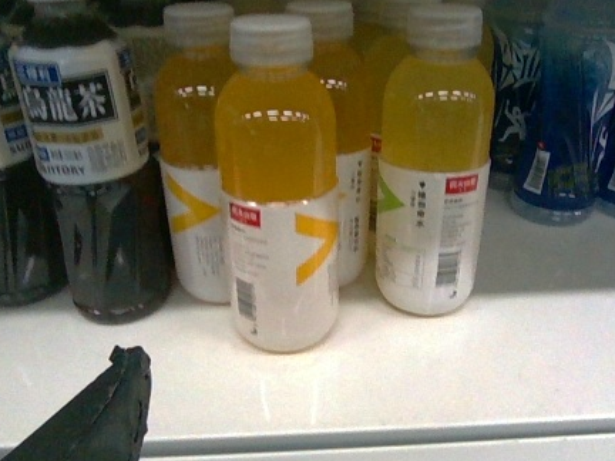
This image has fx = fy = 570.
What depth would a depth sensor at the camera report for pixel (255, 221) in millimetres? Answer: ~295 millimeters
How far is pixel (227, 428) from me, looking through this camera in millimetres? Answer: ~298 millimeters
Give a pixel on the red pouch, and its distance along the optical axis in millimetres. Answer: No red pouch visible
